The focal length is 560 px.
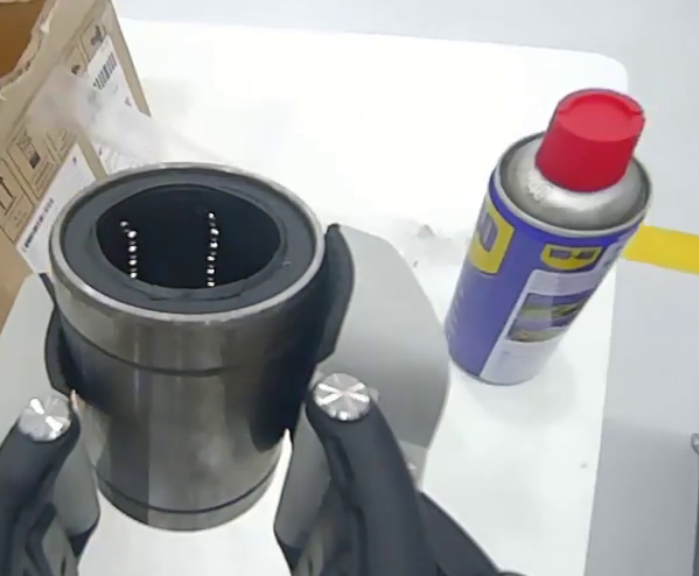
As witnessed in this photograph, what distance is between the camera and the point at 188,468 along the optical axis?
0.341 feet

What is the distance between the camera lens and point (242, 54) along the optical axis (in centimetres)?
60.0

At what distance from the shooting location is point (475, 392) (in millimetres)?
393

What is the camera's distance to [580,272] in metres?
0.282

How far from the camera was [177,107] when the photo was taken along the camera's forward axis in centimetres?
55.7

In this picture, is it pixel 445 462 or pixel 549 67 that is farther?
pixel 549 67

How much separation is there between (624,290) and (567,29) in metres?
0.888

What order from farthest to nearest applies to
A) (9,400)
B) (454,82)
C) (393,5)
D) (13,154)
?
(393,5), (454,82), (13,154), (9,400)

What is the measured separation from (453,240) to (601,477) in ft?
2.390

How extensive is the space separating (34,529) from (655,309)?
1277mm

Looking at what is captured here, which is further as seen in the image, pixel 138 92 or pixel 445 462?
pixel 138 92

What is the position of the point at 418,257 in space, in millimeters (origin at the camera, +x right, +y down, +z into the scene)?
(49, -24, 454)

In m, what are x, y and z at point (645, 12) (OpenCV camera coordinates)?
(0.824, -0.775, 1.729)

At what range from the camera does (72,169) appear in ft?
1.224

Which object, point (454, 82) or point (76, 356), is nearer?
point (76, 356)

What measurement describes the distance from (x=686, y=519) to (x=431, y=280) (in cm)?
79.6

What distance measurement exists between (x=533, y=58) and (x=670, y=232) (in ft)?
2.831

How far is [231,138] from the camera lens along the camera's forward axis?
532mm

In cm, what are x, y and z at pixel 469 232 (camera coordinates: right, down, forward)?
(8.9, -4.3, 46.5)

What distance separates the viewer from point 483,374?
381mm

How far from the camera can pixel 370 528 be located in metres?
0.072

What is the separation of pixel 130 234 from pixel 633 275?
1.272 m

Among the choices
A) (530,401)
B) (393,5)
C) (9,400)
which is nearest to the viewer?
(9,400)
